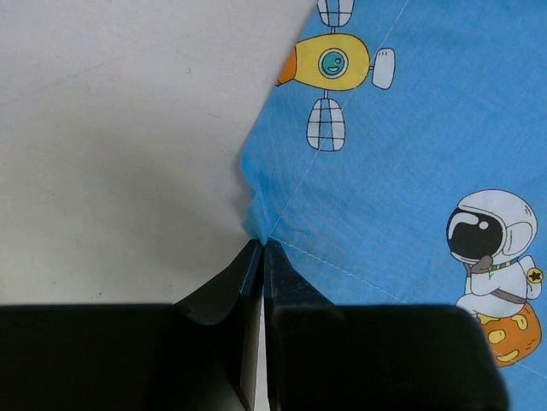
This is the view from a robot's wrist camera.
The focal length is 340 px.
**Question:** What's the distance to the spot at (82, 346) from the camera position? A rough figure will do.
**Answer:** 0.03 meters

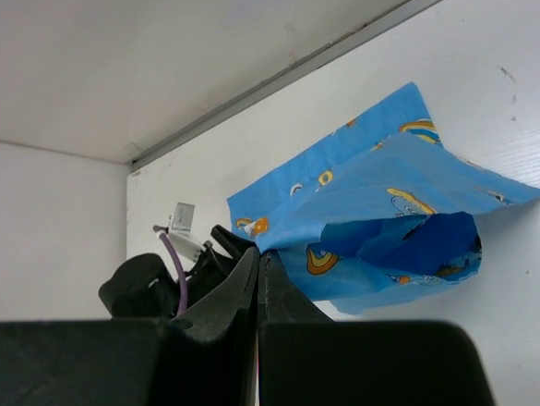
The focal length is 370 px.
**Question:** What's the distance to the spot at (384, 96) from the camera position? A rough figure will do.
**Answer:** 0.46 meters

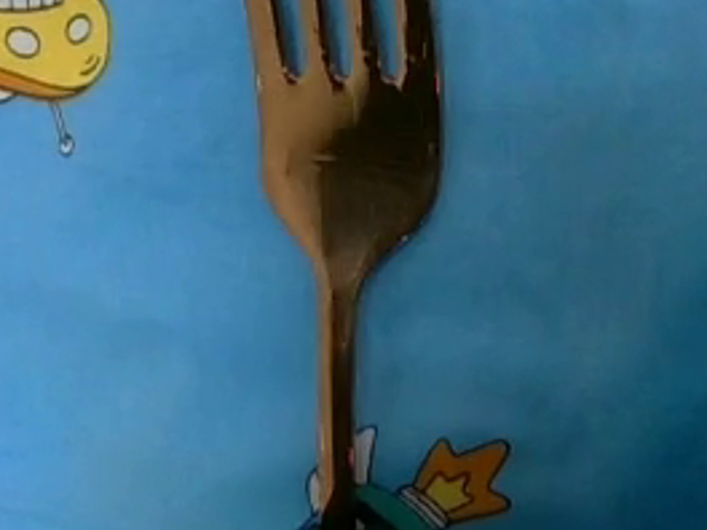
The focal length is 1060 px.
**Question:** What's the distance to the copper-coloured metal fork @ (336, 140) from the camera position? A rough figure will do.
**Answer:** 0.13 meters

